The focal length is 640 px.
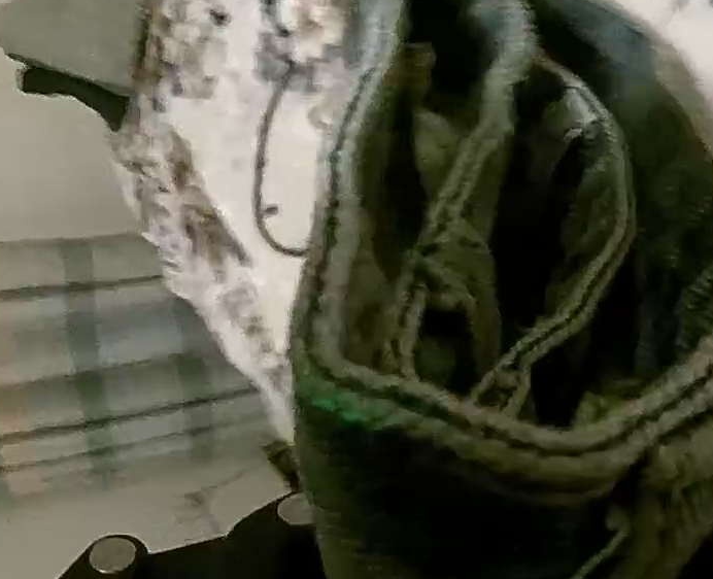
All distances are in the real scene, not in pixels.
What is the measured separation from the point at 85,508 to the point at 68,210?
78.8 cm

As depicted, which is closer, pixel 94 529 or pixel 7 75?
pixel 7 75

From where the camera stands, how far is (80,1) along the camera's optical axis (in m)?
0.87

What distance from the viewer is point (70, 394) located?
148.1 centimetres

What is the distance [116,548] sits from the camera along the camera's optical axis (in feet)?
0.26

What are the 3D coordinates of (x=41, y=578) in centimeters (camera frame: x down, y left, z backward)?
(75.4, 85.2, -138.6)

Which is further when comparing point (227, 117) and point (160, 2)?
point (160, 2)

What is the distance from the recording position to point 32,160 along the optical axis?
4.516 ft

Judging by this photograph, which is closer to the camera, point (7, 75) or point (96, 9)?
point (96, 9)

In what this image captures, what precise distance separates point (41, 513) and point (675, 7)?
181.7cm

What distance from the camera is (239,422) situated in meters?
1.73

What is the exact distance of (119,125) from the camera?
99.5 centimetres

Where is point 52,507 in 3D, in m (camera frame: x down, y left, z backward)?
(0.607, 0.864, -1.543)

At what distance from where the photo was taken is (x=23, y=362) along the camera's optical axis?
1.41m

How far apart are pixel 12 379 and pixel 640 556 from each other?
5.348ft

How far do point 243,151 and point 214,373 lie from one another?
1226mm

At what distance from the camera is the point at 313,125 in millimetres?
386

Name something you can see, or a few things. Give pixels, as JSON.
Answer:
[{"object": "pants", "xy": [530, 268]}]
